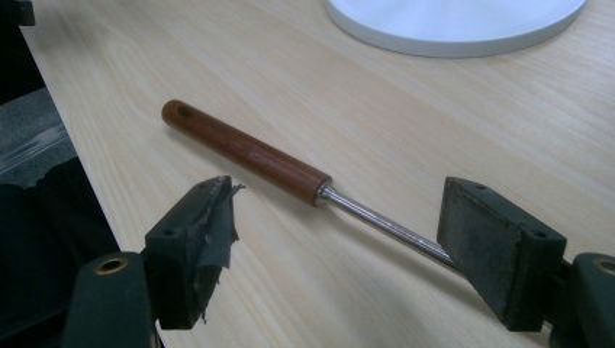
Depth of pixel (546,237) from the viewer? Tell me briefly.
Approximately 6.5 cm.
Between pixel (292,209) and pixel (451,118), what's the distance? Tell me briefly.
Somewhere around 11.0 cm.
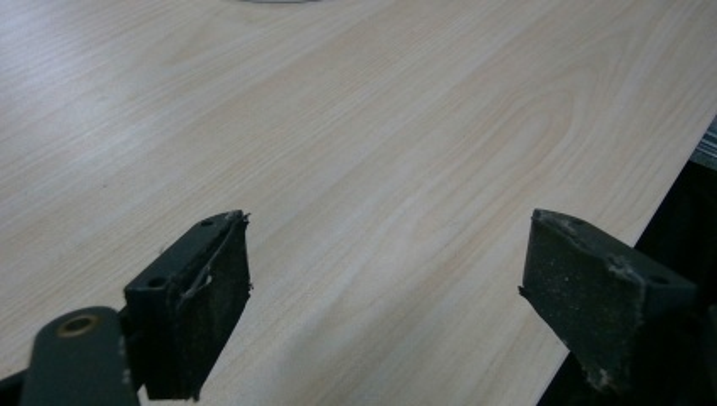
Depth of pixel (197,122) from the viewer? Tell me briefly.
Approximately 18.6 cm.
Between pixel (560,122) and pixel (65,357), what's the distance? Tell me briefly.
Somewhere around 20.9 cm.
